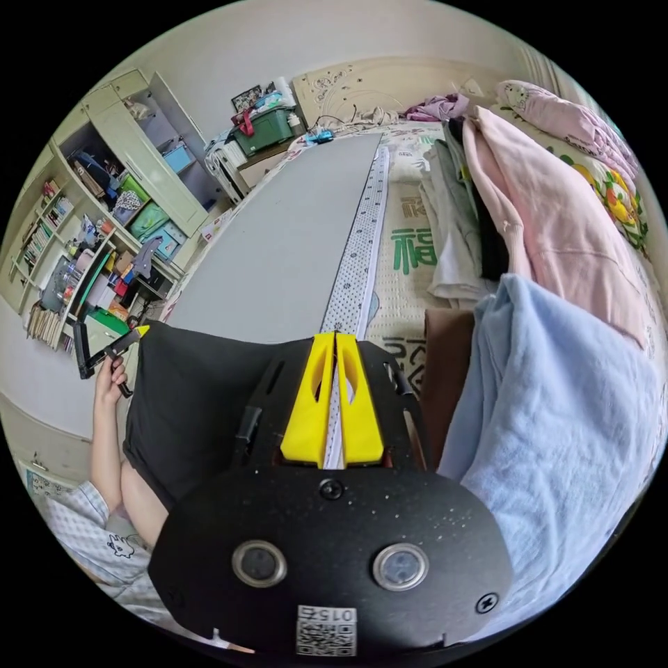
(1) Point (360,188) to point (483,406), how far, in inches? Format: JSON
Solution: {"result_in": 19.8}
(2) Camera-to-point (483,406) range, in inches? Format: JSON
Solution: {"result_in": 5.0}
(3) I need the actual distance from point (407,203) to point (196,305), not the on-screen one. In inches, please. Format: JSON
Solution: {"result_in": 20.1}
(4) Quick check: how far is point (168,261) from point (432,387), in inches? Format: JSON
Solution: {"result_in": 95.2}
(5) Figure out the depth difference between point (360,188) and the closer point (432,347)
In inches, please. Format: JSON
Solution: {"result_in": 8.6}
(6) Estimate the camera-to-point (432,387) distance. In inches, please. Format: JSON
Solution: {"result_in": 6.9}
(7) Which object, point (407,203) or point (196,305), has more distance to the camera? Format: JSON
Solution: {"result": "point (196,305)"}
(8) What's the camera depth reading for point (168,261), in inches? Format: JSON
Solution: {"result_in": 60.4}
